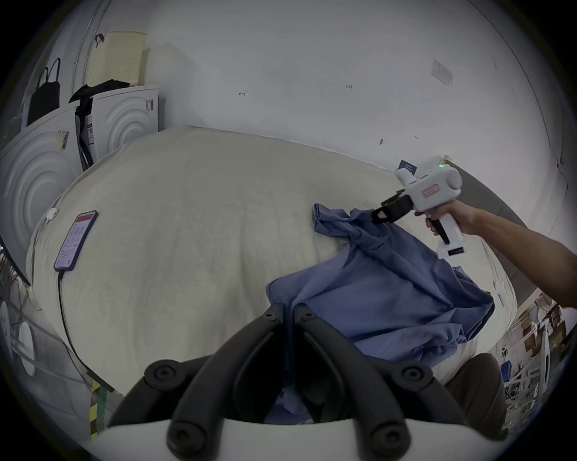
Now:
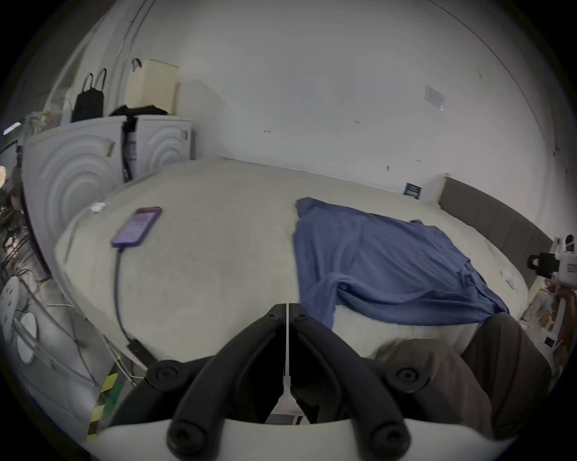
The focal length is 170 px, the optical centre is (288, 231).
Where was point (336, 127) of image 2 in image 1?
[324, 91]
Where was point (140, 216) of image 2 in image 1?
[78, 226]
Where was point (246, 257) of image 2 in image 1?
[162, 294]
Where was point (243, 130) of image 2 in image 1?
[215, 93]
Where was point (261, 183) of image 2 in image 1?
[219, 160]
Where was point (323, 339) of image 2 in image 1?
on the gripper
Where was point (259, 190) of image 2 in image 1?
[212, 171]
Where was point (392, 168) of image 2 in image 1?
[386, 142]
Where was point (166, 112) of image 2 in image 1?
[128, 84]
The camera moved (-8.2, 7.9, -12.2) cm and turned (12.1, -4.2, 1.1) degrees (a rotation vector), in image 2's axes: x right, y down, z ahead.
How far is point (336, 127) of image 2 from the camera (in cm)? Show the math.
In image 1: (324, 91)
Lens distortion: too large to triangulate
Estimated depth ≈ 108.3 cm
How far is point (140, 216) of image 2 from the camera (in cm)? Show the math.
In image 1: (78, 226)
Lens distortion: too large to triangulate
Estimated depth ≈ 33.3 cm
